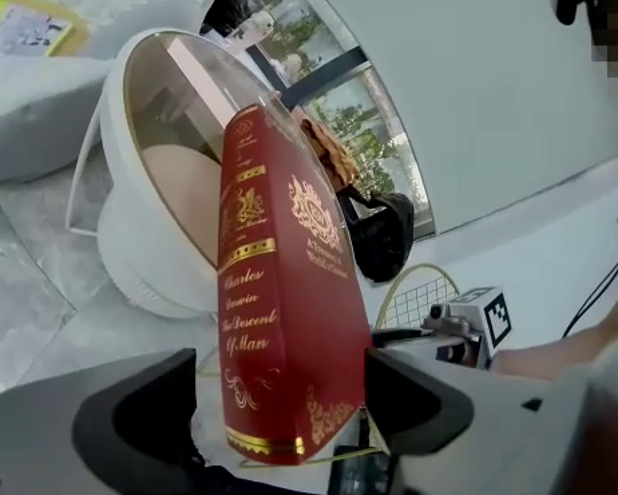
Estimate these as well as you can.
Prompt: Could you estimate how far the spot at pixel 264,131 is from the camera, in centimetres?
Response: Roughly 15.7 centimetres from the viewpoint.

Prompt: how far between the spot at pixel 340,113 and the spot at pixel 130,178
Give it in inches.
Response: My estimate is 42.4 inches.

